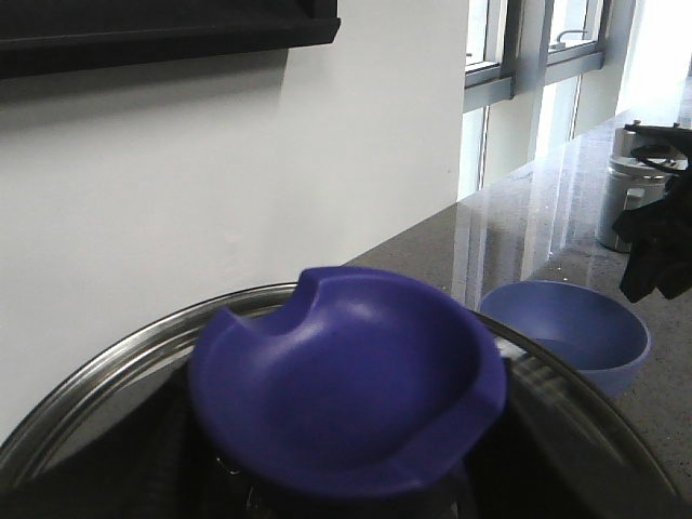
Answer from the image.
From the camera, how far is the surface at (45, 301)?
44.0 centimeters
What's the z-distance of the surface at (35, 227) from the camera?
41.7 centimeters
Identify whichever of the surface at (437, 62) and the surface at (119, 120) lies farther from the camera.
the surface at (437, 62)
What's the range from the camera to the surface at (600, 492)?
6.2 centimeters
